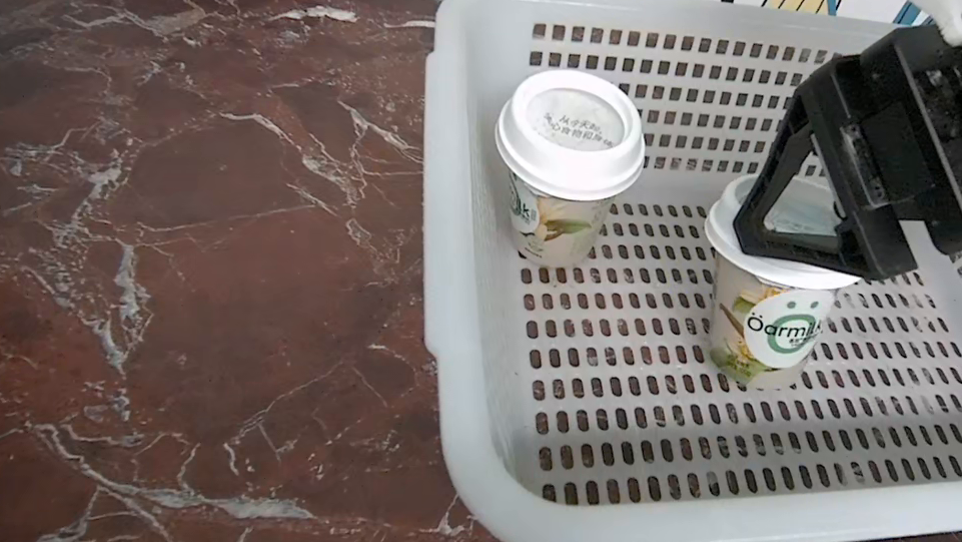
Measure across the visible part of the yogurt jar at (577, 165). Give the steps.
Real size ≈ 6.3 cm
Edge pixels: (508, 175), (643, 156)
Apparent size = √((643 − 508)² + (175 − 156)²) = 136 px
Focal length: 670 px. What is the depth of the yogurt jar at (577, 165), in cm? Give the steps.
Depth = focal length × real size ÷ apparent size = 670 × 6.3 ÷ 136 = 31.0 cm
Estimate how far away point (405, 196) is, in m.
0.383
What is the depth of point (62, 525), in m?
0.252
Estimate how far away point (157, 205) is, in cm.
34.6
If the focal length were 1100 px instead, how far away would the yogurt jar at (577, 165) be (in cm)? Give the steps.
Depth = focal length × real size ÷ apparent size = 1100 × 6.3 ÷ 136 = 51.0 cm
